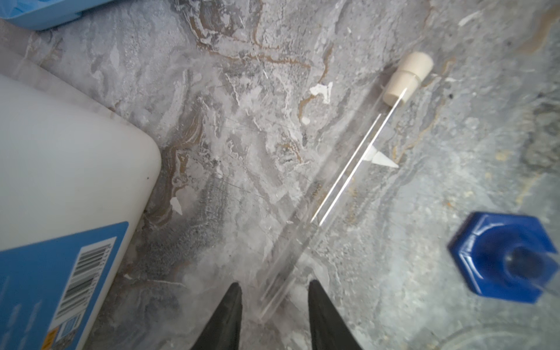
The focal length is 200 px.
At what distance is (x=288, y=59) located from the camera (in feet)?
0.403

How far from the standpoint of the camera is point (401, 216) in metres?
0.109

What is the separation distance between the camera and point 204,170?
13.2cm

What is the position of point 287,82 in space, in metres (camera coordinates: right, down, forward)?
(0.008, -0.058, 0.123)

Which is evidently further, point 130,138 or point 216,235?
point 216,235

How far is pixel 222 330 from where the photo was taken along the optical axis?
0.066 m

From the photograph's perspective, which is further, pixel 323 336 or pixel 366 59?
pixel 366 59

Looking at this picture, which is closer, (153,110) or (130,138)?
(130,138)

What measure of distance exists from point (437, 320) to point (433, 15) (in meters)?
0.155

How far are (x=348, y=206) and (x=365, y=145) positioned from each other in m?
0.034

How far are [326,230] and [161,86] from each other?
14.5 centimetres

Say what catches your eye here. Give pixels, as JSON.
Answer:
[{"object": "small blue-based clear cylinder", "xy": [503, 260]}, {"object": "thin clear white-capped tube", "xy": [348, 169]}]

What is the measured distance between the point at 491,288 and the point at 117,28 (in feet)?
0.917

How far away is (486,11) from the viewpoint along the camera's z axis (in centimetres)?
10.4

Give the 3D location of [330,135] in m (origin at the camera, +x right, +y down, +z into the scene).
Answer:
(0.034, -0.025, 0.117)

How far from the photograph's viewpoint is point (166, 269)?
13.6cm

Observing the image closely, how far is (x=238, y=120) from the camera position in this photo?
12.8cm

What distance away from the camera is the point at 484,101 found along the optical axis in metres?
0.103
